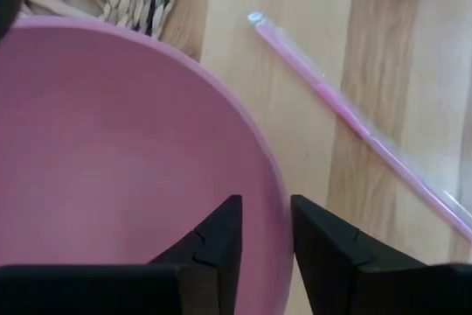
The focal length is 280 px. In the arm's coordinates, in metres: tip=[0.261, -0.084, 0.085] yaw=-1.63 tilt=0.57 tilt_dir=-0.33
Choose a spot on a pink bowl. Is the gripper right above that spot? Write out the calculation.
Pink bowl: pixel (113, 144)
Spot straight below the gripper: (263, 210)
Error right in the picture ≈ -0.068 m
Error up in the picture ≈ 0.032 m
Picture right, in the arm's axes = (cos(yaw), sin(yaw)) = (cos(-1.63), sin(-1.63)) = (-0.059, -0.998)
Picture up, in the arm's axes = (-sin(yaw), cos(yaw)) = (0.998, -0.059)
Move = error right × picture right + error up × picture up = -0.068 × (-0.059, -0.998) + 0.032 × (0.998, -0.059) = (0.036, 0.066) m
Goal = tip + move = (0.261, -0.084) + (0.036, 0.066) = (0.297, -0.018) m
Distance to move = √(0.036² + 0.066²) = 0.075 m
Lined up (within 0.02 m)? 0.075 ≥ 0.02, so no
